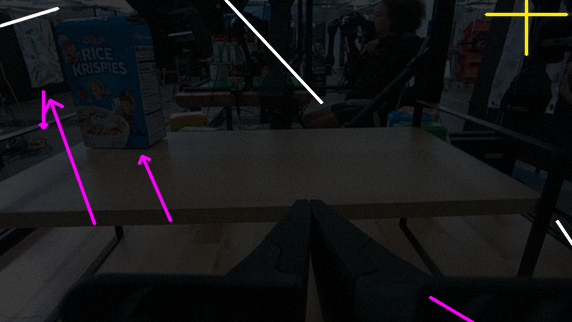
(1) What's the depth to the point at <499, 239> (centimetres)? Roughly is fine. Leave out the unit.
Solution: 38
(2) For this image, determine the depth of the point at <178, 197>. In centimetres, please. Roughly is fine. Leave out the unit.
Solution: 21
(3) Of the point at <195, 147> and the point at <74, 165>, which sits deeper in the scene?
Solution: point at <195, 147>
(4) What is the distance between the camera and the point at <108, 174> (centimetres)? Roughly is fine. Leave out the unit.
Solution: 25
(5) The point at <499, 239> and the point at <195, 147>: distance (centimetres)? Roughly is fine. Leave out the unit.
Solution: 39
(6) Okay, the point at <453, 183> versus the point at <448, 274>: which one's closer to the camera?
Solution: point at <453, 183>
